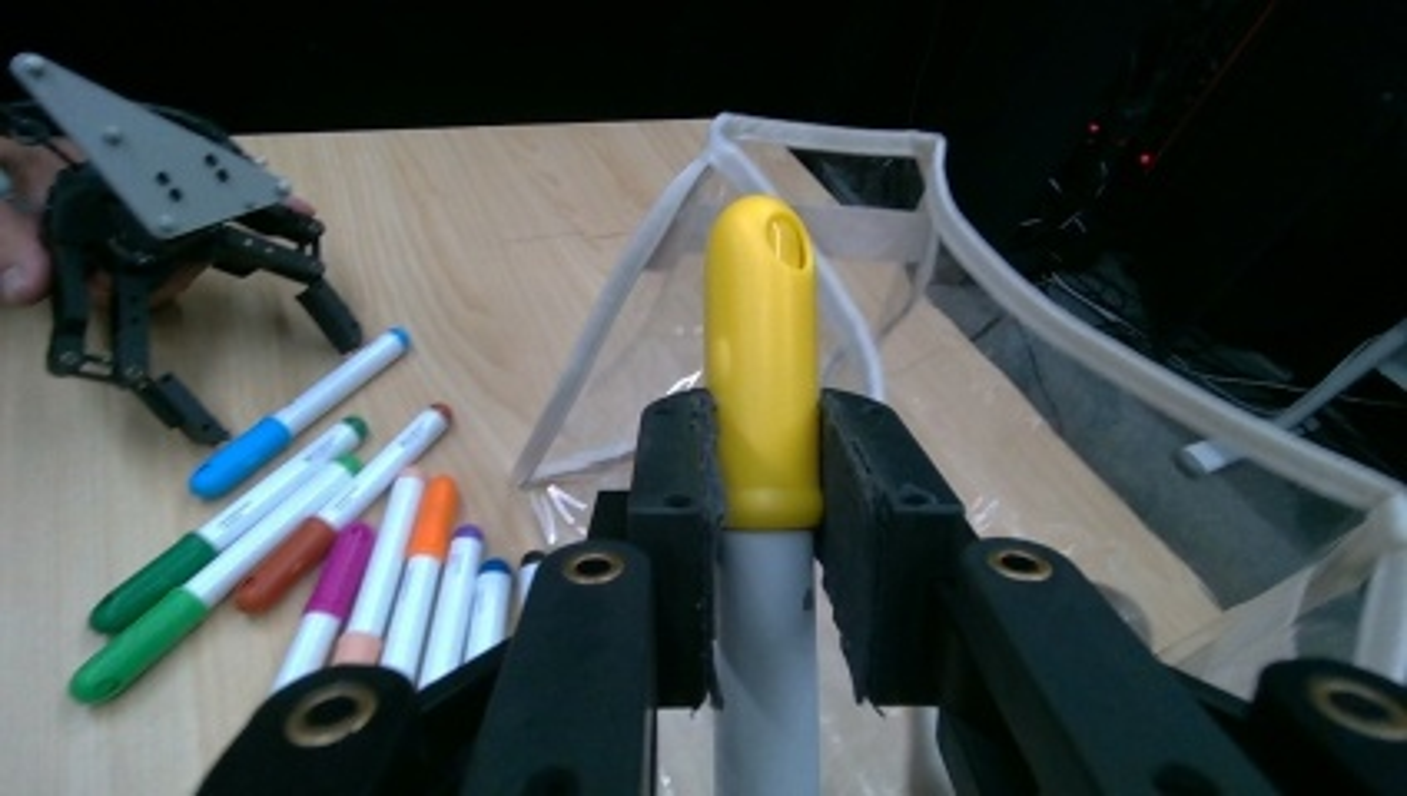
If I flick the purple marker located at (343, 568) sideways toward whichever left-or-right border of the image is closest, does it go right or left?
left
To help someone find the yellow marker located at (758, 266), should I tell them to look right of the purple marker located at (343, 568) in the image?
yes
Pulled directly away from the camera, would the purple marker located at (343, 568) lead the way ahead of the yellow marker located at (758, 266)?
yes
